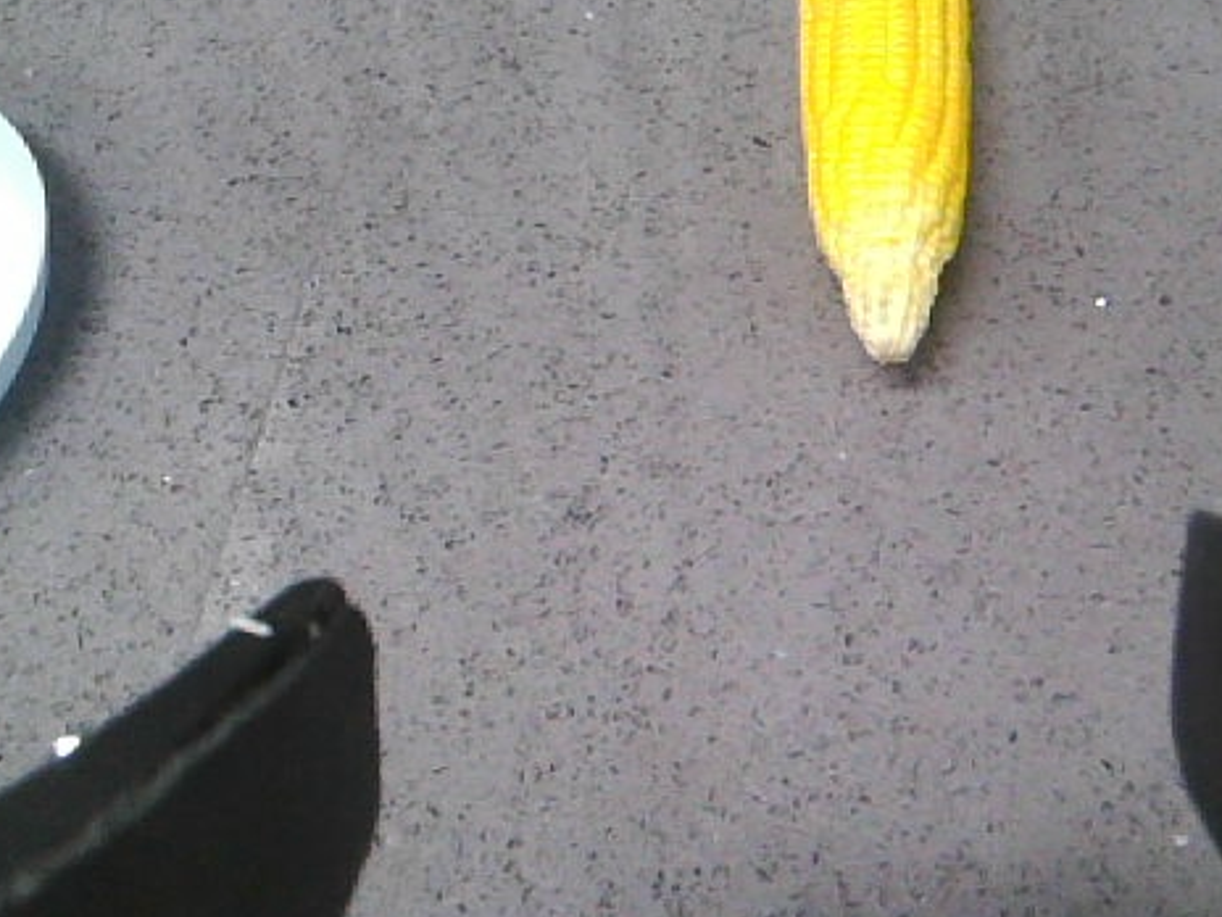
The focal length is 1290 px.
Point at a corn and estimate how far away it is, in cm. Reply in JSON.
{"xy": [886, 9], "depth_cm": 36.0}
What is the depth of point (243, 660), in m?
0.096
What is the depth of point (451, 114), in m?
0.400
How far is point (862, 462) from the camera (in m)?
0.325
